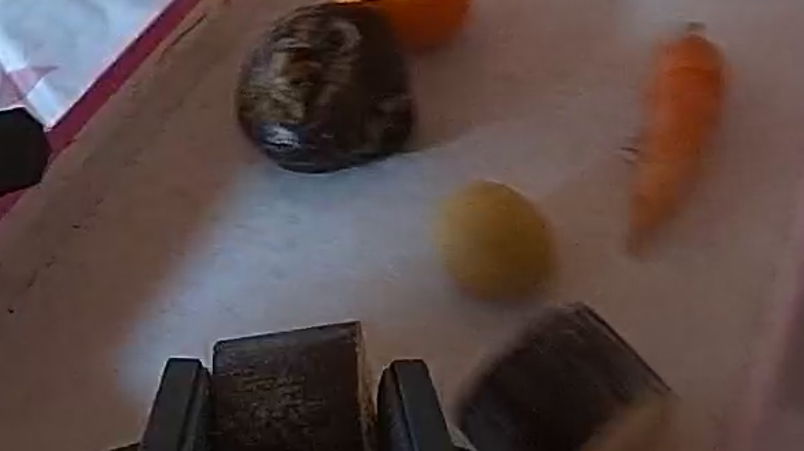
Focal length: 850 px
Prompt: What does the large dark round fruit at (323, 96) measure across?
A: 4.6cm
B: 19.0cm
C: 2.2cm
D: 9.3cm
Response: A

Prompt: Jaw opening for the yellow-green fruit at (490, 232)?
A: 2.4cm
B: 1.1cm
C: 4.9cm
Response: A

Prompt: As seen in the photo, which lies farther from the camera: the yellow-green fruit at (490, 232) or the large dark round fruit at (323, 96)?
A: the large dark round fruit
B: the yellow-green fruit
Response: A

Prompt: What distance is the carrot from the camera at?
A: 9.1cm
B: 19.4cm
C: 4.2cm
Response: B

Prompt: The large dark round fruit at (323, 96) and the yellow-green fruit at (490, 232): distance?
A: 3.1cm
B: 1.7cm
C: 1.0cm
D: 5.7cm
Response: D

